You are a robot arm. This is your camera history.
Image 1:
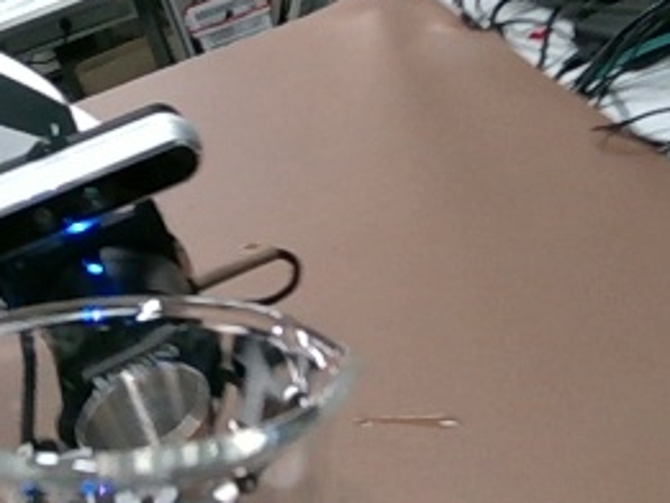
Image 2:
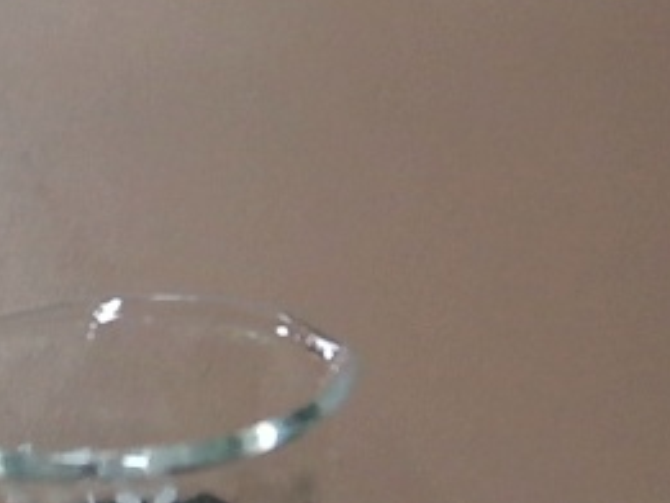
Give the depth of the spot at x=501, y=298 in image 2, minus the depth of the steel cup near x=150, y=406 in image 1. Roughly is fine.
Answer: 52 mm.
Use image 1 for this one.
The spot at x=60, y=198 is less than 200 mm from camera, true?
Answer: Nope.
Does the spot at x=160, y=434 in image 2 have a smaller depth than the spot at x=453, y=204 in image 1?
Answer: Yep.
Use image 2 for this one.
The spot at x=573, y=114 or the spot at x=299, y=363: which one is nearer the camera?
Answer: The spot at x=299, y=363.
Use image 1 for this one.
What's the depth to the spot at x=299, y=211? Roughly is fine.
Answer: Around 866 mm.
